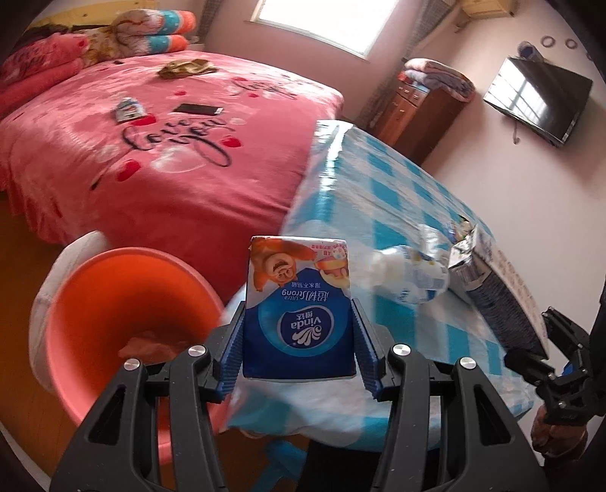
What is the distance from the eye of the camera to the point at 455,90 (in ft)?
3.52

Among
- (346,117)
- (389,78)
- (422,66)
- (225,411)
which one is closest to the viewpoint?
(225,411)

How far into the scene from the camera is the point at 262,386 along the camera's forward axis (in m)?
0.13

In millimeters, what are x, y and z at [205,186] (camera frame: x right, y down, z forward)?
(-147, -95, 336)

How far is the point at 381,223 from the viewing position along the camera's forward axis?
10.99 inches

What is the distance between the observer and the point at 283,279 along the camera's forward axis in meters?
0.11

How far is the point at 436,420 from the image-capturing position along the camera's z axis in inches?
5.45

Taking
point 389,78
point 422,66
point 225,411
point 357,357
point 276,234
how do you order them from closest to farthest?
point 357,357 → point 225,411 → point 276,234 → point 422,66 → point 389,78

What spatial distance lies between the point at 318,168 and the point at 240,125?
33.6 cm

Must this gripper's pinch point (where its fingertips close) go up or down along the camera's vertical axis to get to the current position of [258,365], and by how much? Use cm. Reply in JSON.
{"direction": "down", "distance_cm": 2.0}

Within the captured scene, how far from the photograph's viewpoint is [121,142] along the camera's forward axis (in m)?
0.34

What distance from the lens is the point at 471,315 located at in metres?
0.25

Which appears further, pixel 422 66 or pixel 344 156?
pixel 422 66

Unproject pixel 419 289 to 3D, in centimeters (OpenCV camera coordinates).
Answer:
(11.7, 4.1, 20.4)

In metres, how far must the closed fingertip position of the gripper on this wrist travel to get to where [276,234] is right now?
0.23

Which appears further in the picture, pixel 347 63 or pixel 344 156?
pixel 347 63

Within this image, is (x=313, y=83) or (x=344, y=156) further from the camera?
(x=313, y=83)

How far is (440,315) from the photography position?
22.6 cm

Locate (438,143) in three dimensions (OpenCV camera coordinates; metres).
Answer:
(1.075, -0.803, 1.433)

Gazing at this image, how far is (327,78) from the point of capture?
212.6 cm

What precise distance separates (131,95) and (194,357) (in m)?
0.89

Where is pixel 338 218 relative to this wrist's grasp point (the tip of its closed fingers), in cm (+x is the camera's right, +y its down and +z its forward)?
(4.1, -6.6, 11.6)

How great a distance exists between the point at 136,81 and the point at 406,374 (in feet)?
3.79

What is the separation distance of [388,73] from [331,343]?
286.7 cm

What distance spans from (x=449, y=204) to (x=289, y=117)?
1.746 feet

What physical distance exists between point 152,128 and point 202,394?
0.58m

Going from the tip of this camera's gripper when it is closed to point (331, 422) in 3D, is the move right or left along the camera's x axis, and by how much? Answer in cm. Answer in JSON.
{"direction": "right", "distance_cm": 2.1}
